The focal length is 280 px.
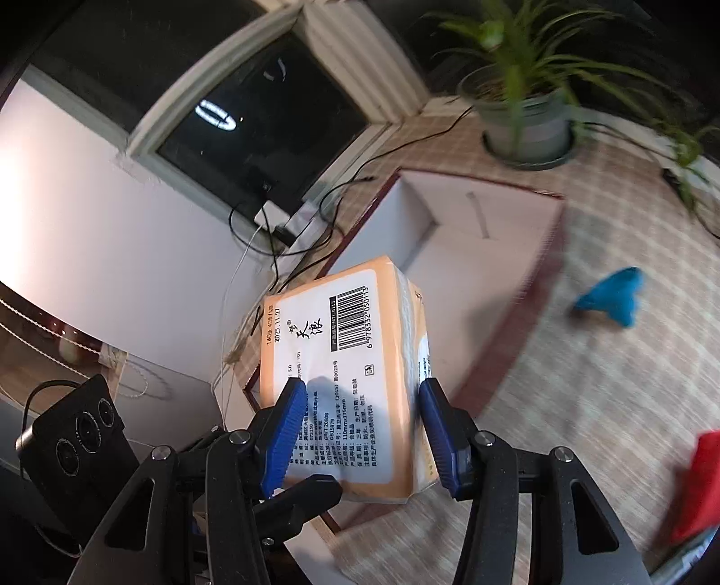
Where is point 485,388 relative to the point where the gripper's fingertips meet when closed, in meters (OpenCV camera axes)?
(0.094, 0.021, 0.063)

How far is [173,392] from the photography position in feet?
1.579

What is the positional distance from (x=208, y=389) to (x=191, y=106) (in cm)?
57.0

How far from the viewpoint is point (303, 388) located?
11.5 centimetres

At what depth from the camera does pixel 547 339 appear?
22.0 cm

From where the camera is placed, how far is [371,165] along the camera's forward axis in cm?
50.5

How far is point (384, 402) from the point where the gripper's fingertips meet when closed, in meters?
0.028

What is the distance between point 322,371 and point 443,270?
0.239m

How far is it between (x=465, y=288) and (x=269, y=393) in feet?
0.776

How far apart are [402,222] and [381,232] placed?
0.111 feet

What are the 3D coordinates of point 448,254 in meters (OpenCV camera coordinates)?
(0.106, -0.070, 0.321)

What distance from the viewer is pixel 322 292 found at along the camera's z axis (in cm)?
13.6

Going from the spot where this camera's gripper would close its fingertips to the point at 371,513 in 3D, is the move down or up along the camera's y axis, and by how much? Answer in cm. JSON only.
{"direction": "down", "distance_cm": 11.6}

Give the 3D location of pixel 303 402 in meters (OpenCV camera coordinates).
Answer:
(-0.025, 0.038, 0.112)

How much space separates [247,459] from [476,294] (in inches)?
10.67

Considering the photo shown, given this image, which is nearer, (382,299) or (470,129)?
(382,299)

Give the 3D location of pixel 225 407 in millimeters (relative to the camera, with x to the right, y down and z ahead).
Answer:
(-257, 179, 462)

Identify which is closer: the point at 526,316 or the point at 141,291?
the point at 526,316

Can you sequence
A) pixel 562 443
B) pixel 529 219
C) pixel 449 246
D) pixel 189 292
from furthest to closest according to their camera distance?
pixel 189 292 → pixel 449 246 → pixel 529 219 → pixel 562 443

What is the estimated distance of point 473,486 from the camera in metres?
0.063

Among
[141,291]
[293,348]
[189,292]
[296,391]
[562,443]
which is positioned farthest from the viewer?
[189,292]

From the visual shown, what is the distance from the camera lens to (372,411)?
4.10 inches

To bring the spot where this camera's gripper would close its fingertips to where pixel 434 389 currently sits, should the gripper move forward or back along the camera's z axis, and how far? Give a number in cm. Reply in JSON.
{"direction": "back", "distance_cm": 2.7}

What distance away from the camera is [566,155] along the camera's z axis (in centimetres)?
25.9

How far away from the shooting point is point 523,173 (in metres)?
0.300

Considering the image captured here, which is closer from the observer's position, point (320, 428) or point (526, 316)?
point (320, 428)

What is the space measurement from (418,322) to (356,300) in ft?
0.104
